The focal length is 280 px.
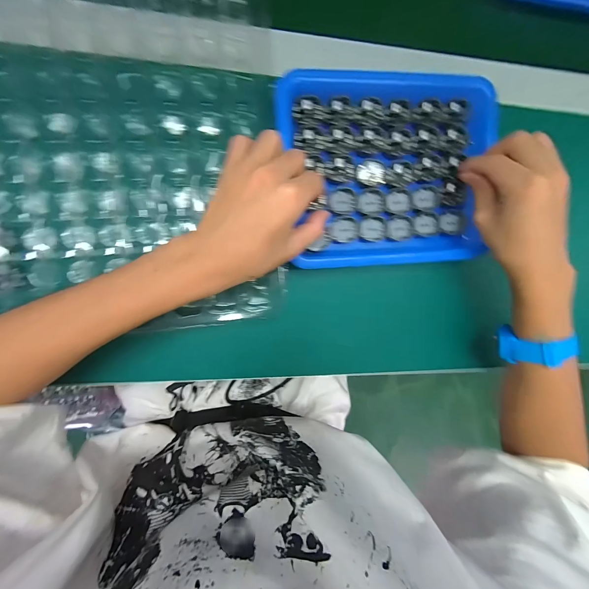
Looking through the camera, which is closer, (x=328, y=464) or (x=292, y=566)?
(x=292, y=566)

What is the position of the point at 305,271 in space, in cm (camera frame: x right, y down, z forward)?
(1.3, -2.7, 32.1)

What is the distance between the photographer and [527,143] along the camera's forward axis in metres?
0.233

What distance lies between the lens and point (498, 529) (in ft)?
0.729

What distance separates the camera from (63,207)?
0.249m

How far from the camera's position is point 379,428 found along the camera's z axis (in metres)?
1.063

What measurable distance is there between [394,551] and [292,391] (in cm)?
21.8

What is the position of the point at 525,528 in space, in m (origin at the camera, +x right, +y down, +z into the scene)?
(0.181, 0.183, 0.216)

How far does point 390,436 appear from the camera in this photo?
1071mm

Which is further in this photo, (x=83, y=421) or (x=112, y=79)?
(x=83, y=421)

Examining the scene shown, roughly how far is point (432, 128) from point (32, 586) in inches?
18.09

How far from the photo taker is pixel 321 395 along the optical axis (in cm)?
40.8

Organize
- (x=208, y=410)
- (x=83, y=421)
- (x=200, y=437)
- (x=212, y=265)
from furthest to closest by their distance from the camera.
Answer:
(x=83, y=421) → (x=208, y=410) → (x=200, y=437) → (x=212, y=265)

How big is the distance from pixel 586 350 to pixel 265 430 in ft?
2.168

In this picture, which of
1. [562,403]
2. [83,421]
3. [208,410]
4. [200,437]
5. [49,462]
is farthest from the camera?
[83,421]

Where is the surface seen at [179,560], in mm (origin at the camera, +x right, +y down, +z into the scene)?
(-78, 179, 185)

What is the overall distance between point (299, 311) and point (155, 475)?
0.739ft

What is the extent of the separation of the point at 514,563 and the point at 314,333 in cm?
24.6

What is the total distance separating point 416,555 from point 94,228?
1.202 feet

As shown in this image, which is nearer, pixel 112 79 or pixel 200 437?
pixel 112 79

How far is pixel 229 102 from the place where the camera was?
0.261 metres

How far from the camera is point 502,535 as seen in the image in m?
0.219

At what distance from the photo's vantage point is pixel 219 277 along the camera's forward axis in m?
0.202
